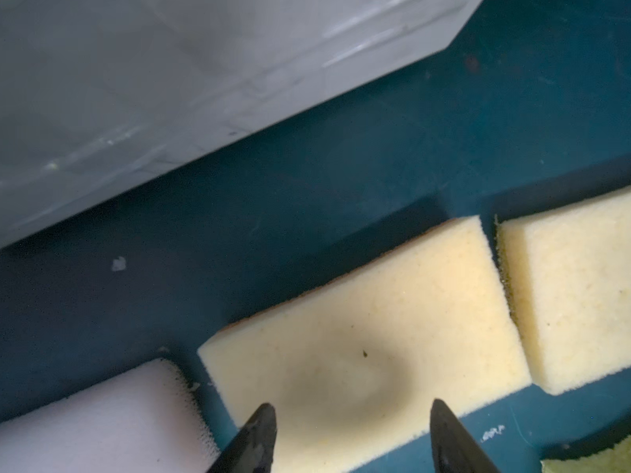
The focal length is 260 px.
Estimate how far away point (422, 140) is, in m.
0.112
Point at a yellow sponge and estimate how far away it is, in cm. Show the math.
Location: (366, 320)
Opposite edges: (235, 424), (503, 296)
Span in pixels = sqrt((503 - 235)**2 + (424 - 296)**2) = 297 px
True span ~ 11.3 cm
Distance = focal length * true span / span in pixels = 260 * 11.3 / 297 = 9.9 cm
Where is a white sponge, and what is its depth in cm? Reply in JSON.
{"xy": [80, 418], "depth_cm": 9.4}
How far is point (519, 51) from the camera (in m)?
0.110
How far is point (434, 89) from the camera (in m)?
0.109
